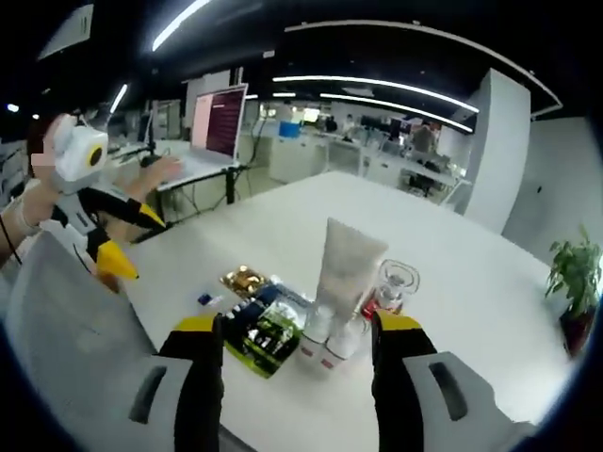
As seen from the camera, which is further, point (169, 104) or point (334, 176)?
point (169, 104)

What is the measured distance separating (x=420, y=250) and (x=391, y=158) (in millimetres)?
2495

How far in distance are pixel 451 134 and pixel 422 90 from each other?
173.1cm

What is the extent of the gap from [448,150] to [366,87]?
2.87m

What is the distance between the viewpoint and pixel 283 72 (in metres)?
4.07

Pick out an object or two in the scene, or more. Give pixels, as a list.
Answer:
- clear round cap [397,280]

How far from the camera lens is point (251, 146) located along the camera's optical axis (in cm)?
351.9

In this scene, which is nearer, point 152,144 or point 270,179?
point 152,144

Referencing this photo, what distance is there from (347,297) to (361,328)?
0.04m

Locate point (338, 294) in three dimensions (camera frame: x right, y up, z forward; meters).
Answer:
(0.039, -0.066, 0.185)

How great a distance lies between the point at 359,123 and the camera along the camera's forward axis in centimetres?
475.8

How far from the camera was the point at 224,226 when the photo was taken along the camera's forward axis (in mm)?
501

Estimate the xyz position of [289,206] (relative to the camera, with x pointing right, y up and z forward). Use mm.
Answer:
(-28, 66, 644)

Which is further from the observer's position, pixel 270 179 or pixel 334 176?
pixel 270 179

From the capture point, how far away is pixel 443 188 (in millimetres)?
2626

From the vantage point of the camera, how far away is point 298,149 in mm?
2686

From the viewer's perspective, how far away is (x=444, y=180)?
1.91 meters

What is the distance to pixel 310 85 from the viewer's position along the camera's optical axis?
451.8 centimetres
